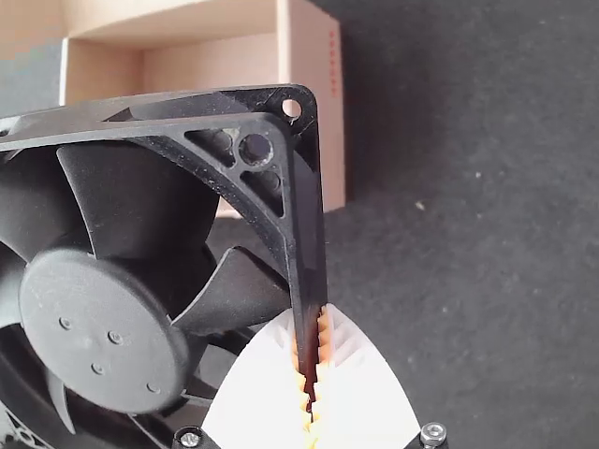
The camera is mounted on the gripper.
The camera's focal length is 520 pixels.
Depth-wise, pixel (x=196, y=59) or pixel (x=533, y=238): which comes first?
pixel (x=533, y=238)
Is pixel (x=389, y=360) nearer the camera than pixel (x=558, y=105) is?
no
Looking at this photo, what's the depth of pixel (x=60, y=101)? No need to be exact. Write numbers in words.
three hundred eleven millimetres
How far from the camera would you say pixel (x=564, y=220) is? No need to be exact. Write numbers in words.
two hundred eighty-six millimetres
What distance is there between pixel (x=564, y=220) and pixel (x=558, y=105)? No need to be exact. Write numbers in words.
seventy-three millimetres
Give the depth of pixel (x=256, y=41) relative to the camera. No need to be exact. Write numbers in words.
three hundred forty-eight millimetres
